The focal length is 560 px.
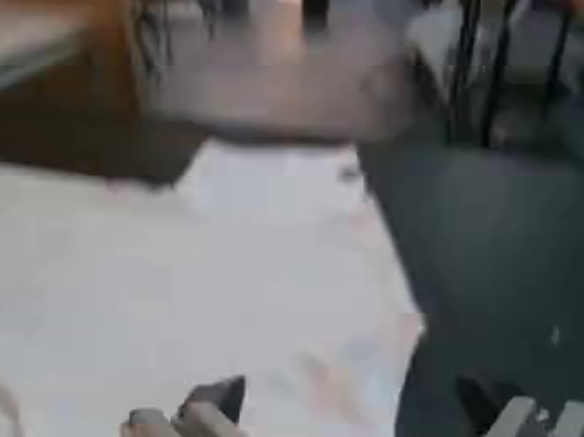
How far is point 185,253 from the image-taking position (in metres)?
0.54

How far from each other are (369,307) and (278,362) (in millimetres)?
104

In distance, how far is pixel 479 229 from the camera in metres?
0.61

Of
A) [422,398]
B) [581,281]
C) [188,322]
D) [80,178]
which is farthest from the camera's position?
[80,178]

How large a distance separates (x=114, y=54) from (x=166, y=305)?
101.9cm

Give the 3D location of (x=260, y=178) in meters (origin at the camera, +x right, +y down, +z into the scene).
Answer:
(-0.037, -0.049, 0.704)

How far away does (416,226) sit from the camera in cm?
60.8

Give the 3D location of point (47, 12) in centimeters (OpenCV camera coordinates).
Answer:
(-59.5, -50.0, 143.0)

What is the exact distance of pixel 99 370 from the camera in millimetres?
395

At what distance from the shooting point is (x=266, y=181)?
70.0 centimetres

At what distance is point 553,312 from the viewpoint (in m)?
0.48

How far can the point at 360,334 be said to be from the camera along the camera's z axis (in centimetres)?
43.8

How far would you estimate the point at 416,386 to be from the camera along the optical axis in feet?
1.29

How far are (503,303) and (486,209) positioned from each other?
19.3 centimetres

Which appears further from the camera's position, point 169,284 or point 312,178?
point 312,178

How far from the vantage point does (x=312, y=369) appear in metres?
0.40

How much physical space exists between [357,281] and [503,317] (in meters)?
0.13

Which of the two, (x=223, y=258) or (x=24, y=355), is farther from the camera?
(x=223, y=258)

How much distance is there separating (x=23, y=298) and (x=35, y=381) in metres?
0.11

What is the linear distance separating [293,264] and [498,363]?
0.675 ft

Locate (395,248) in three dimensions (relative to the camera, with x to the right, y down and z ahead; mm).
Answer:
(106, 31, 566)

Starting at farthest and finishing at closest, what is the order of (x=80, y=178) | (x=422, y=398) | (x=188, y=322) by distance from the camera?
(x=80, y=178) → (x=188, y=322) → (x=422, y=398)

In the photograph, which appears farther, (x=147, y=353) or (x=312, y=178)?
(x=312, y=178)
